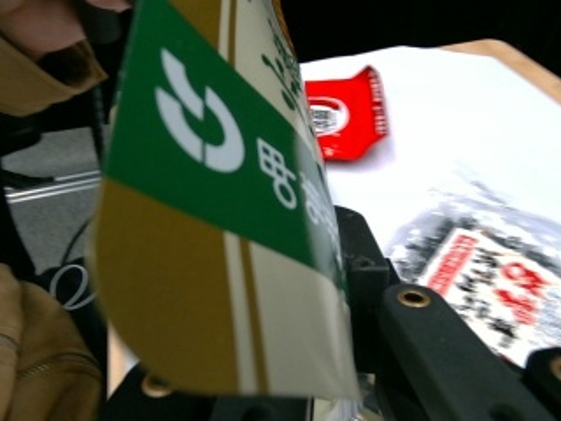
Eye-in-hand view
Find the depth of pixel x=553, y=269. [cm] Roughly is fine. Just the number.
27
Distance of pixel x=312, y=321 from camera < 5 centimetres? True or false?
False
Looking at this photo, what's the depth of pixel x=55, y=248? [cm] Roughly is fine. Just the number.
118
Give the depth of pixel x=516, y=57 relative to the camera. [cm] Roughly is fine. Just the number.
55
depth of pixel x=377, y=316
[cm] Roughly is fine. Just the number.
8
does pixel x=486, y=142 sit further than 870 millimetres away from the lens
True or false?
False
